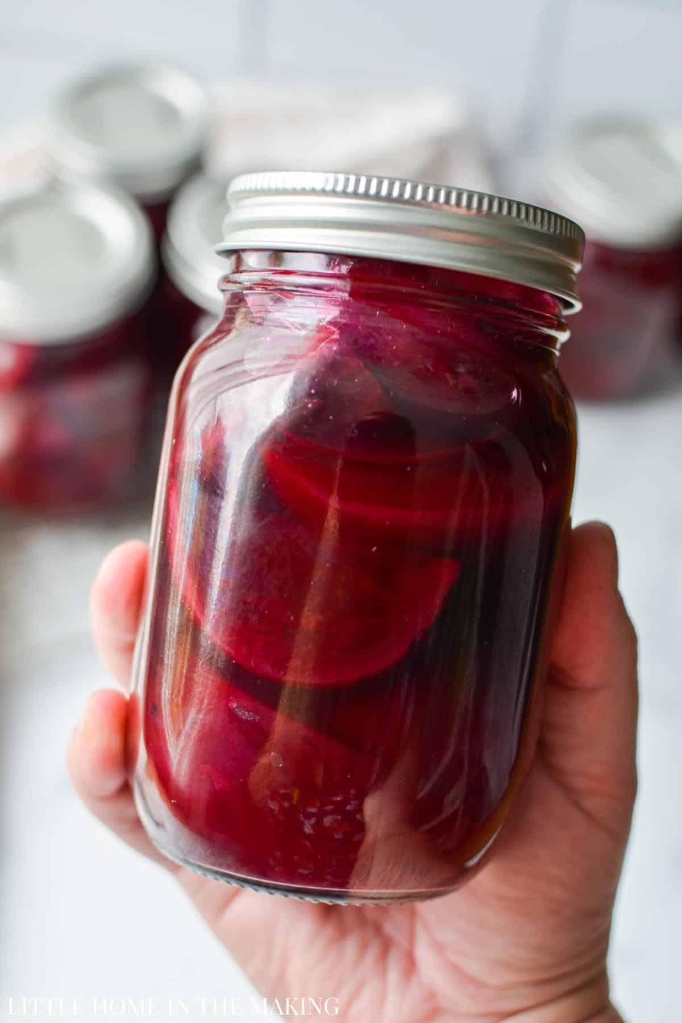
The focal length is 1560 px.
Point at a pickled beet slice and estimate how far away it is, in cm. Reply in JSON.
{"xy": [307, 598], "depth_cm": 30.3}
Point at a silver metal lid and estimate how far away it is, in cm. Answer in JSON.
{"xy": [405, 226], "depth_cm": 30.2}
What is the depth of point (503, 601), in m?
0.315
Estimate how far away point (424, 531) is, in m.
0.300
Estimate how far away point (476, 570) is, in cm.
30.8
